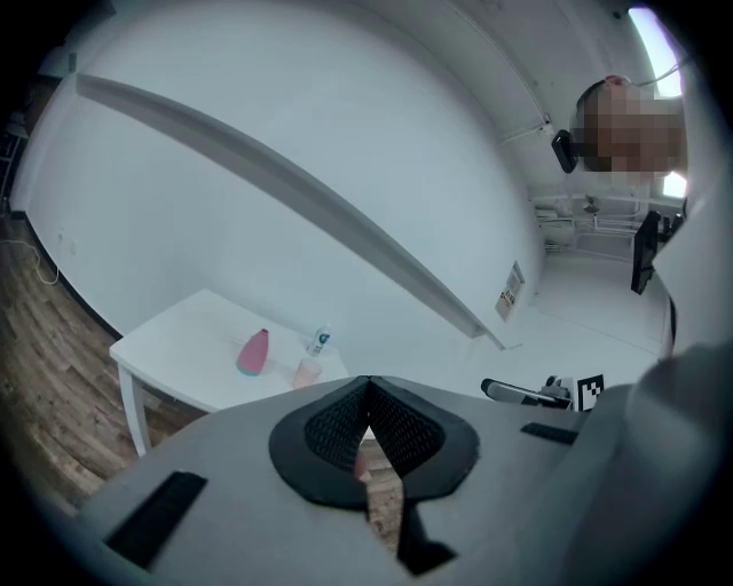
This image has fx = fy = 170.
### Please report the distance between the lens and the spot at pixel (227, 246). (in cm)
73.3 cm.

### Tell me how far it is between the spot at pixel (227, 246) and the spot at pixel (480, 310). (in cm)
186.6 cm.

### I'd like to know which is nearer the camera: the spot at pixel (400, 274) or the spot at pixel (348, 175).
The spot at pixel (348, 175).

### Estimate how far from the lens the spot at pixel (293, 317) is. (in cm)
94.7 cm.

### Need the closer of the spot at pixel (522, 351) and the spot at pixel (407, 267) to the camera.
The spot at pixel (407, 267).

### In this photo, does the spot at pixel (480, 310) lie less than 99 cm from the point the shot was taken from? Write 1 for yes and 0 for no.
0

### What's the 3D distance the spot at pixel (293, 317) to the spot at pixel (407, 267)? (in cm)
79.7 cm.

